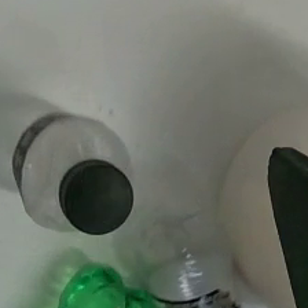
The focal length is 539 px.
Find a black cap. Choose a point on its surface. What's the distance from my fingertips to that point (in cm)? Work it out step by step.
Where the fingertips would meet: pixel (107, 158), depth ≈ 14.9 cm
Black cap: pixel (77, 182), depth ≈ 23.4 cm
Ahead = object depth − fingertip depth = 23.4 − 14.9 = 8.5 cm
Right of the fingertips ≈ -1.6 cm
Down from the fingertips ≈ 1.9 cm
Total distance = √(ahead² + right² + down²) = √(8.5² + (-1.6)² + 1.9²) = 8.9 cm
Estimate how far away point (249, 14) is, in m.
0.40
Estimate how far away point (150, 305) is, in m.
0.34
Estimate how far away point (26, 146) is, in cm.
30.8
